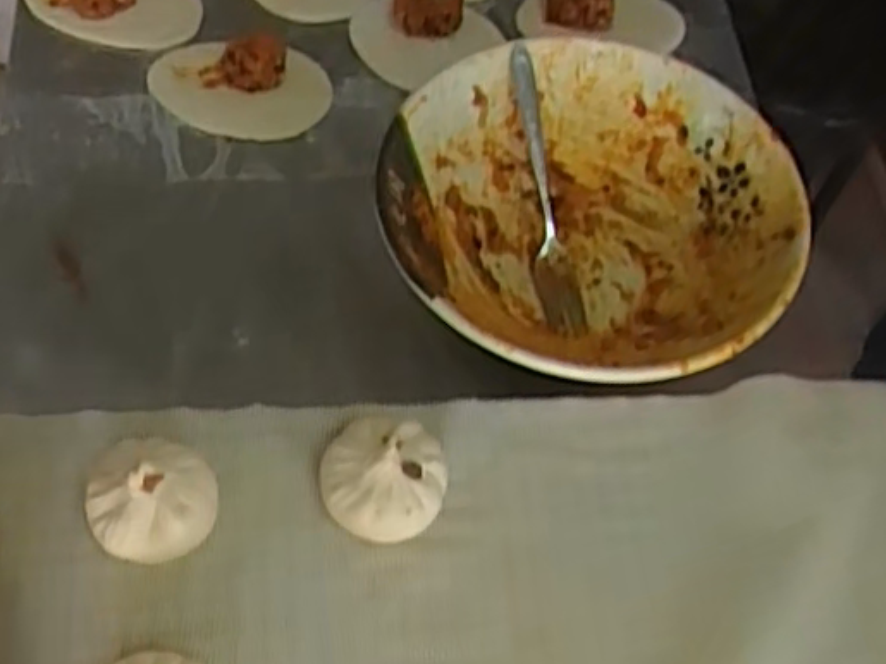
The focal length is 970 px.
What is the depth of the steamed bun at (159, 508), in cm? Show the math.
Opposite edges: (84, 500), (219, 500)
Real size: about 5.8 cm
Size in the image = 219 - 84 = 135 px
Distance = focal length * real size / size in the image = 970 * 5.8 / 135 = 41.7 cm
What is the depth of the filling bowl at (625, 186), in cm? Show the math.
Opposite edges: (375, 210), (808, 210)
Real size: about 23.6 cm
Size in the image = 808 - 375 = 433 px
Distance = focal length * real size / size in the image = 970 * 23.6 / 433 = 52.9 cm
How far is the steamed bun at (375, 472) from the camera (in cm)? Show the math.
Opposite edges: (318, 478), (448, 478)
Real size: about 5.8 cm
Size in the image = 448 - 318 = 130 px
Distance = focal length * real size / size in the image = 970 * 5.8 / 130 = 43.3 cm
